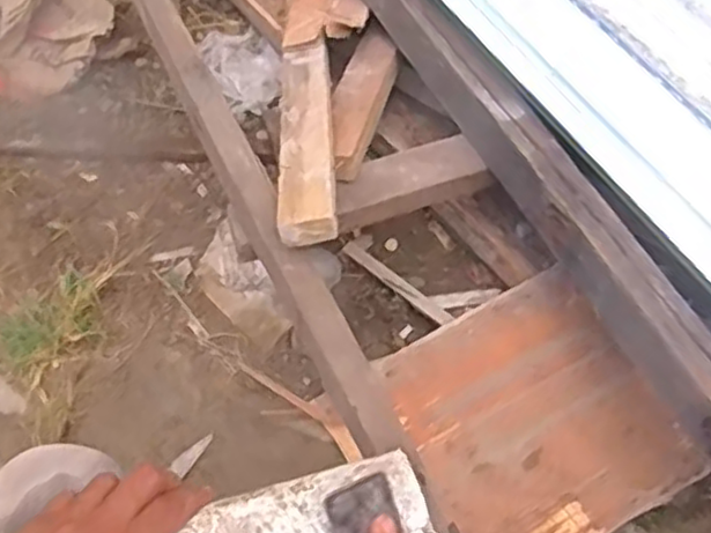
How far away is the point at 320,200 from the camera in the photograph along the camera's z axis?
778 mm

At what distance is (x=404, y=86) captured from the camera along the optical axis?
1.099m

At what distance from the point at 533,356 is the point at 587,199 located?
0.208m

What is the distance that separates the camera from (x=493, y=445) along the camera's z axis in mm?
916

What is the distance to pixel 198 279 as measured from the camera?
1.064 metres

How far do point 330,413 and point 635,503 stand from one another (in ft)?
1.186

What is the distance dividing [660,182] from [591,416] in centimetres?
27.5

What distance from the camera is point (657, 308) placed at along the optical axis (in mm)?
776

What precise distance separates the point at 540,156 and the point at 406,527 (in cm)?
52.6

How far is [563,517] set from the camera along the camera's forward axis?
2.853ft

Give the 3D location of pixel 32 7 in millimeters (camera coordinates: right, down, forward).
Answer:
(-521, -415, 1249)

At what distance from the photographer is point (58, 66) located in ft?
3.963

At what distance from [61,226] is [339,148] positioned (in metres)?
0.447

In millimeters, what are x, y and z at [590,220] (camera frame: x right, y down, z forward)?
(246, -47, 843)

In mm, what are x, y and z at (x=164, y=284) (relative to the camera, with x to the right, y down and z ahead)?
(-262, 26, 1052)

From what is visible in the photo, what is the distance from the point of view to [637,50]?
922mm

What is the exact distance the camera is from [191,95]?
92.1cm
